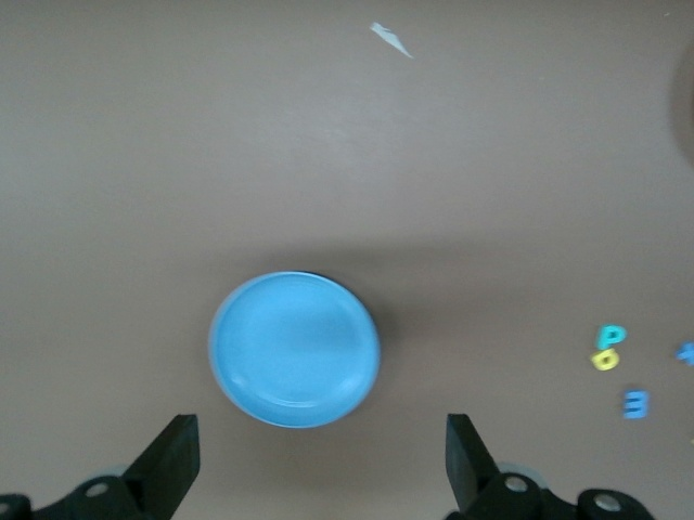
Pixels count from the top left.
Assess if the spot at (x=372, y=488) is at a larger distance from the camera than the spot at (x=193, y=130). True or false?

true

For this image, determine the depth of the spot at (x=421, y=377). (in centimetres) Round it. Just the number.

52

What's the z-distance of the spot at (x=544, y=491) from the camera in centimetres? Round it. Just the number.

10

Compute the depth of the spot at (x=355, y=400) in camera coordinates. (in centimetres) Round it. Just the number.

50

